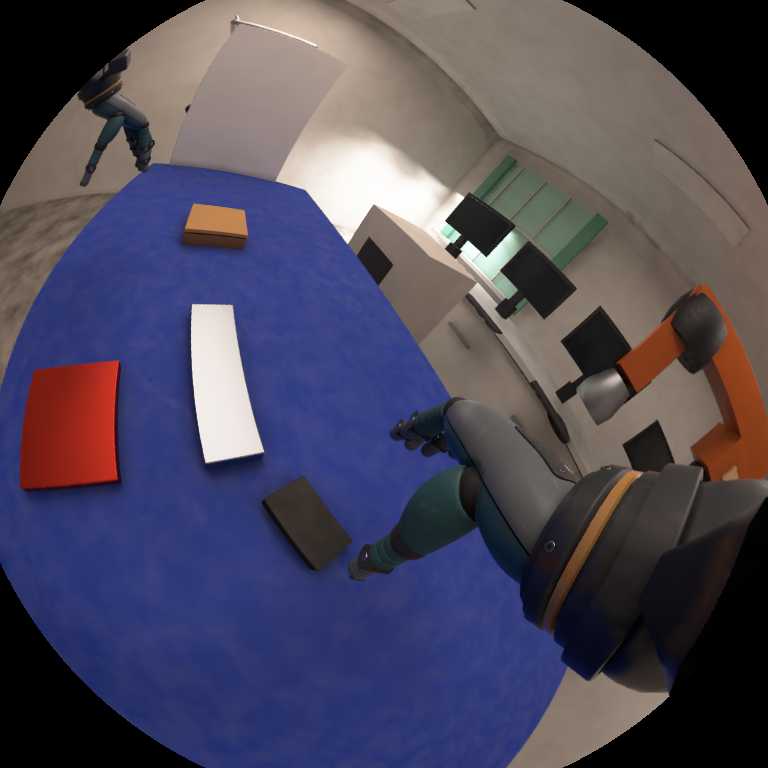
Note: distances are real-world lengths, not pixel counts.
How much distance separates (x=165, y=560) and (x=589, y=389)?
1724 millimetres

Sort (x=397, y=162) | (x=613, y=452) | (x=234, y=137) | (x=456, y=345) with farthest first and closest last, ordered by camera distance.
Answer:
(x=397, y=162)
(x=613, y=452)
(x=456, y=345)
(x=234, y=137)

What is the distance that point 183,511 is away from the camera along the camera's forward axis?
0.19 metres

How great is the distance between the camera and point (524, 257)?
1.55 m

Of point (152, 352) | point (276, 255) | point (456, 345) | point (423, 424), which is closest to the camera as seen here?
point (423, 424)

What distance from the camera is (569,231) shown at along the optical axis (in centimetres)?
236.7

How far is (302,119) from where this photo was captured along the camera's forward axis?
28.21 inches

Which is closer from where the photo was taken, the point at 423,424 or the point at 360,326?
the point at 423,424

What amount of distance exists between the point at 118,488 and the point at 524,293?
6.937 ft

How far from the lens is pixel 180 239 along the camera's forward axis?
15.52 inches

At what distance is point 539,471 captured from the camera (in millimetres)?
71

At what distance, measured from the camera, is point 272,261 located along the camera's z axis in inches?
21.15

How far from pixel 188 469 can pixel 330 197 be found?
4001 mm

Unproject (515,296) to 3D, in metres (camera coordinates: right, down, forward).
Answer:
(0.978, -0.651, 1.651)

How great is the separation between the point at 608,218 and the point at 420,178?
2969 mm

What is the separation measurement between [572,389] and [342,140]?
12.464ft

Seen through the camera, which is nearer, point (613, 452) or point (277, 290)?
point (277, 290)

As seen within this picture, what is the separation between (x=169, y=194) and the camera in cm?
45.4

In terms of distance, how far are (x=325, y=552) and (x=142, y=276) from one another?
0.55 metres

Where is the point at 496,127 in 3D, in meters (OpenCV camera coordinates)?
(1.890, -4.309, 2.412)

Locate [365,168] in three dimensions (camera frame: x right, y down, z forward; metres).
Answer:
(-0.267, -3.112, 2.760)

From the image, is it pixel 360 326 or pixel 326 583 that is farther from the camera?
pixel 360 326

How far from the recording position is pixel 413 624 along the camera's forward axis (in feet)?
0.78
